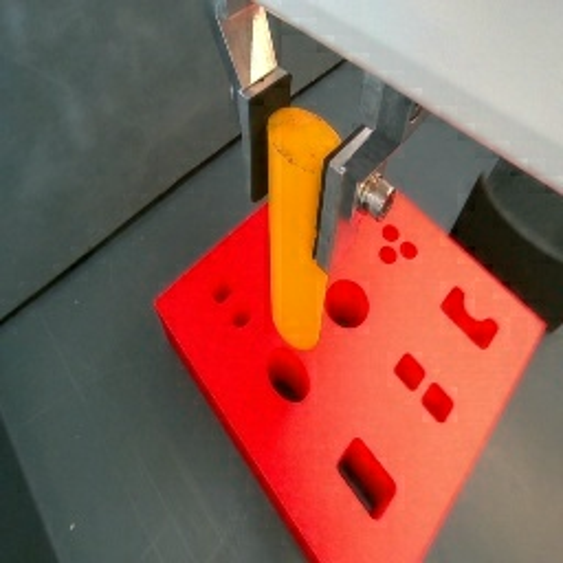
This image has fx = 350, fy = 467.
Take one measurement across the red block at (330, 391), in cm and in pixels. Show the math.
True size ~ 23.0 cm
Edge pixels: (248, 463), (475, 265)
Size in the image = sqrt((475 - 248)**2 + (463 - 265)**2) = 301 px
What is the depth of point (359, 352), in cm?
26.4
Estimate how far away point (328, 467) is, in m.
0.229
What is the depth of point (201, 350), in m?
0.263
